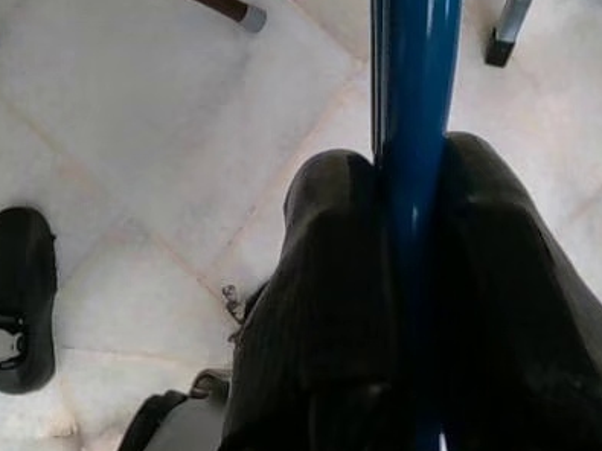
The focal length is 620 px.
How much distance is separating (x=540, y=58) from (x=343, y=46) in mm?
204

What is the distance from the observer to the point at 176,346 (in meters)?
0.654

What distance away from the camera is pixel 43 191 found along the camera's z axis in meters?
0.650

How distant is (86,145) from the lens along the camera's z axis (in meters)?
0.644

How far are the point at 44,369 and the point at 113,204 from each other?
7.12 inches

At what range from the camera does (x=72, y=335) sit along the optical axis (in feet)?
2.166

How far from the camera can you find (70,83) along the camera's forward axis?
2.098 feet

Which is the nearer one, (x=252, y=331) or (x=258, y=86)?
(x=252, y=331)

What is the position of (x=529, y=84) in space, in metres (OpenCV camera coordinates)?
(0.237, -0.146, 0.615)

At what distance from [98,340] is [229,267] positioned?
158 millimetres

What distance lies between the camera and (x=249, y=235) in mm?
640

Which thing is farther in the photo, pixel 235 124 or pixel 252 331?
pixel 235 124

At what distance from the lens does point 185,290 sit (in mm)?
649

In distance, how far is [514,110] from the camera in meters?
0.618

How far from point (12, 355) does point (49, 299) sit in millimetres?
67

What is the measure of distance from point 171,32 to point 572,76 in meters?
0.419

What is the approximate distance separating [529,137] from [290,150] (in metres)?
0.247

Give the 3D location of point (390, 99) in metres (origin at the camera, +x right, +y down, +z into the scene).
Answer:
(0.011, -0.015, 0.073)

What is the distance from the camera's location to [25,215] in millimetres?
640

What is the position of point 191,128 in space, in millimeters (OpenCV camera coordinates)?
(-114, -102, 636)

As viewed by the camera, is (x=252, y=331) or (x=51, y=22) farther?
(x=51, y=22)
